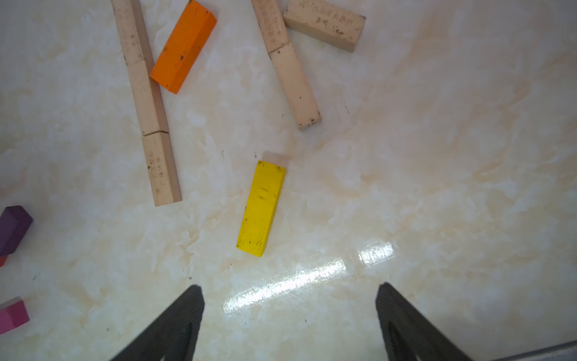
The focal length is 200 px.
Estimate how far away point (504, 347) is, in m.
0.19
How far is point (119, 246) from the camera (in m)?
0.26
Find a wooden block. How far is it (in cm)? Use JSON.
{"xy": [165, 186], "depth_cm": 22.6}
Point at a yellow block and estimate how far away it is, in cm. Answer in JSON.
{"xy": [269, 173], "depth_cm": 20.7}
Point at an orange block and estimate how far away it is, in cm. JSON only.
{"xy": [197, 21], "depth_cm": 21.3}
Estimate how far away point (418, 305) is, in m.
0.20
